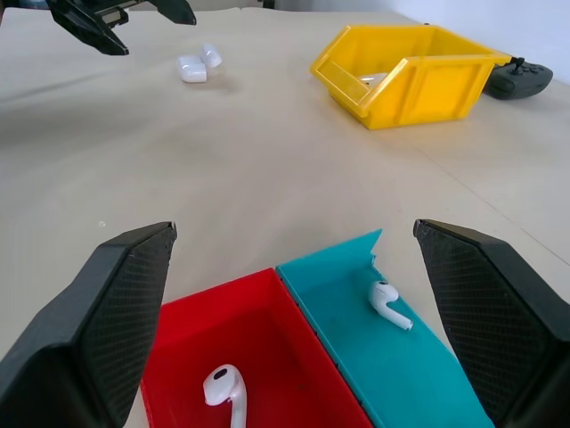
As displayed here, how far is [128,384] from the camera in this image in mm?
70

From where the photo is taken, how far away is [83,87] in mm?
393

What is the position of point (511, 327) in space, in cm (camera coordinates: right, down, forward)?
(4.2, 2.1, 6.4)

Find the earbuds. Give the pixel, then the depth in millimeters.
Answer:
(384, 299), 206 millimeters

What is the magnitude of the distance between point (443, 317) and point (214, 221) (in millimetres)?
184

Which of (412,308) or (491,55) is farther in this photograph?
(491,55)

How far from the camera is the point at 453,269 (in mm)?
83

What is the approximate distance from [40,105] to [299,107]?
27.1 centimetres

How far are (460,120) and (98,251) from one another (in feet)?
1.453

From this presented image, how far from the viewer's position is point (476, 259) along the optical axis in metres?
0.074

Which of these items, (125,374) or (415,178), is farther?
(415,178)

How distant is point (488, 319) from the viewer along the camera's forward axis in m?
0.070

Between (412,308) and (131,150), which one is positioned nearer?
(412,308)

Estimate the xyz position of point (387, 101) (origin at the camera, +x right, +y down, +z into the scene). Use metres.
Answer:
(0.113, -0.116, 0.365)

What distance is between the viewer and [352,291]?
221mm

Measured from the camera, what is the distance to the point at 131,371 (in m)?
0.071

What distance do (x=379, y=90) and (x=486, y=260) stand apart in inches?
12.50

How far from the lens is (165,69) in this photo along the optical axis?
0.454 m

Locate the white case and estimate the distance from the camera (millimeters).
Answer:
[198,64], 430 millimeters
